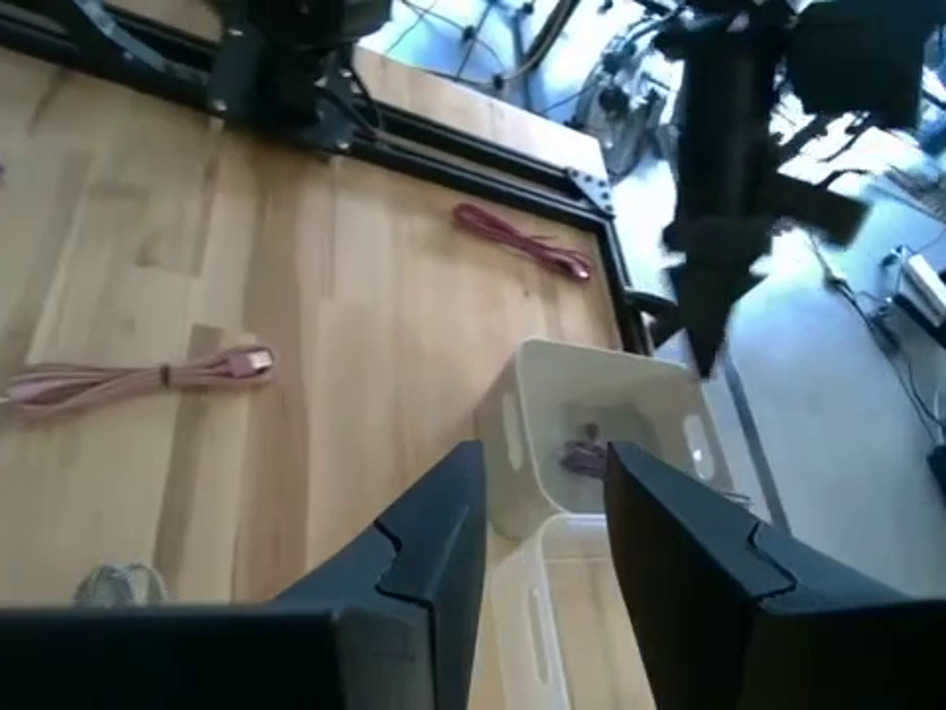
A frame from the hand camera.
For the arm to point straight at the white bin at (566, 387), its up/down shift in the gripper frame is 16 cm down.
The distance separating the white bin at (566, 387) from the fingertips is 45 cm.
